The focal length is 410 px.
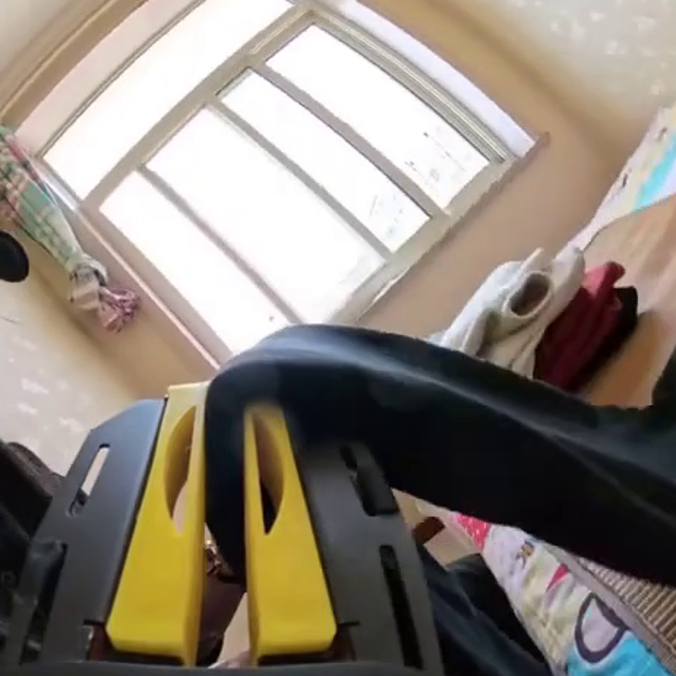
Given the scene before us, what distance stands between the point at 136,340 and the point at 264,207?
2.612ft

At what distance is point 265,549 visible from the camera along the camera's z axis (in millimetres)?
67

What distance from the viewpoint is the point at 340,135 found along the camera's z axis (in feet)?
5.816

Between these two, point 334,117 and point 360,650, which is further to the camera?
point 334,117

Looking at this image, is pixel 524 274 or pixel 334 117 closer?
pixel 524 274

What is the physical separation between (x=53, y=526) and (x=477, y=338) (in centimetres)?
58.7

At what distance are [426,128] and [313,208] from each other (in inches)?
26.30

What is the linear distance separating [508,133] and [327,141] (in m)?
0.799

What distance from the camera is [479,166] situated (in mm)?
1800

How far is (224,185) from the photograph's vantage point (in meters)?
1.745

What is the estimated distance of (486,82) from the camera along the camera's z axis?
160.8cm

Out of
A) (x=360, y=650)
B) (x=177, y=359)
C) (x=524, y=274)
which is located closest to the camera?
(x=360, y=650)

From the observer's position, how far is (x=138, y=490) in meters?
0.071

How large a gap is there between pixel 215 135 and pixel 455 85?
43.88 inches

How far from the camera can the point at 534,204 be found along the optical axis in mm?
1569

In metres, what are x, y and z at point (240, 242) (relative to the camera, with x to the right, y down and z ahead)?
(-0.405, -0.422, 1.730)

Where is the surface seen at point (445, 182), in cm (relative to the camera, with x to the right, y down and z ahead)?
(49.8, -68.3, 178.8)

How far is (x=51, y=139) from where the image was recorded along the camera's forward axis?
5.527ft

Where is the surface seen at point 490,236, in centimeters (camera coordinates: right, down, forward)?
(60.5, -39.6, 158.1)

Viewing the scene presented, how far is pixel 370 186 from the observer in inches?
69.54

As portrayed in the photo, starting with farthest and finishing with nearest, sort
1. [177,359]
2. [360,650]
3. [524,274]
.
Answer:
[177,359] > [524,274] > [360,650]

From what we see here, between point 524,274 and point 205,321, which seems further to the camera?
point 205,321

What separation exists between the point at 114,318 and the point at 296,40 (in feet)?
5.332
